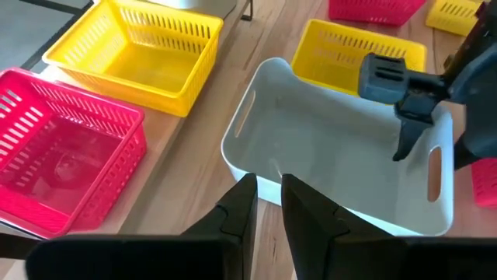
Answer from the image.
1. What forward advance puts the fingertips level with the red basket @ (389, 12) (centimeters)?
34.4 centimeters
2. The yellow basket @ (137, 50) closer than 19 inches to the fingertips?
Yes
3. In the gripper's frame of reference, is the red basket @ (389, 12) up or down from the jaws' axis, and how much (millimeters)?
115 millimeters up
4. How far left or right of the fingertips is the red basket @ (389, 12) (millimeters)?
208 millimeters right
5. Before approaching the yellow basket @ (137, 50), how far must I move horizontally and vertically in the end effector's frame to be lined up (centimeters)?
18.1 centimeters left, 5.8 centimeters up
